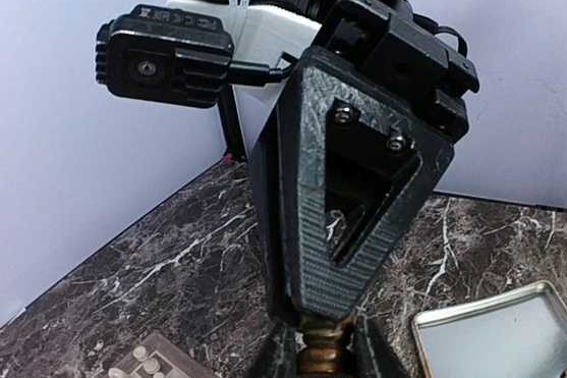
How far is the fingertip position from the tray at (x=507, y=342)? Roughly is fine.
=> About 30 centimetres from the tray at (x=507, y=342).
